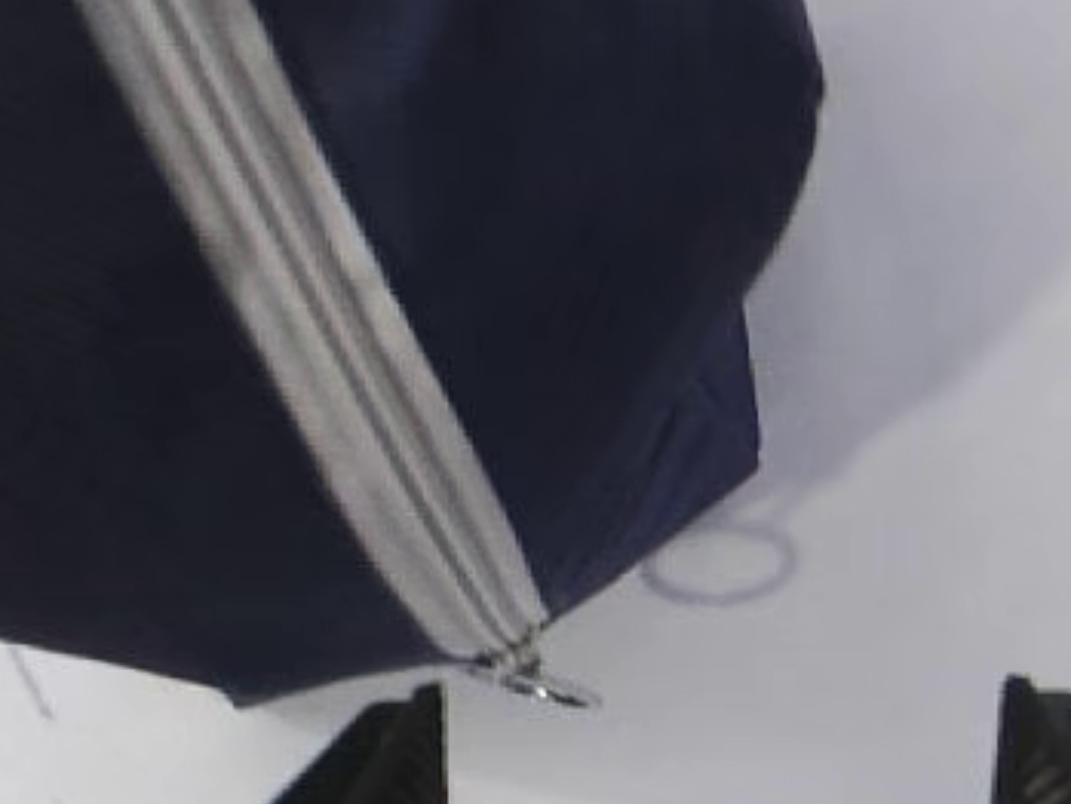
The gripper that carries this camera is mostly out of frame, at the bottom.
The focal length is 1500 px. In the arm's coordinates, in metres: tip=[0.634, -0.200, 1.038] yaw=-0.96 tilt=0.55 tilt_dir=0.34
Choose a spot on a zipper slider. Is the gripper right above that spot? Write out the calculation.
Zipper slider: at (529, 679)
Where the gripper would land: (542, 681)
Gap right in the picture ≈ -0.002 m
Gap up in the picture ≈ 0.000 m
Picture right, in the arm's axes = (cos(yaw), sin(yaw)) = (cos(-0.96), sin(-0.96)) = (0.574, -0.819)
Picture up, in the arm's axes = (-sin(yaw), cos(yaw)) = (0.819, 0.574)
Move = gap right × picture right + gap up × picture up = -0.002 × (0.574, -0.819) + 0.000 × (0.819, 0.574) = (-0.001, 0.002) m
Target = tip + move = (0.634, -0.200) + (-0.001, 0.002) = (0.633, -0.198) m
Distance to move = √((-0.001)² + 0.002²) = 0.002 m
Lined up (within 0.02 m)? 0.002 < 0.02, so yes
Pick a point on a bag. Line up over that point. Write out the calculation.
Bag: at (271, 188)
Where the gripper would land: (542, 681)
Gap right in the picture ≈ -0.038 m
Gap up in the picture ≈ 0.054 m
Picture right, in the arm's axes = (cos(yaw), sin(yaw)) = (cos(-0.96), sin(-0.96)) = (0.574, -0.819)
Picture up, in the arm's axes = (-sin(yaw), cos(yaw)) = (0.819, 0.574)
Move = gap right × picture right + gap up × picture up = -0.038 × (0.574, -0.819) + 0.054 × (0.819, 0.574) = (0.022, 0.062) m
Target = tip + move = (0.634, -0.200) + (0.022, 0.062) = (0.656, -0.138) m
Distance to move = √(0.022² + 0.062²) = 0.066 m
Already lined up (within 0.02 m)? 0.066 ≥ 0.02, so no
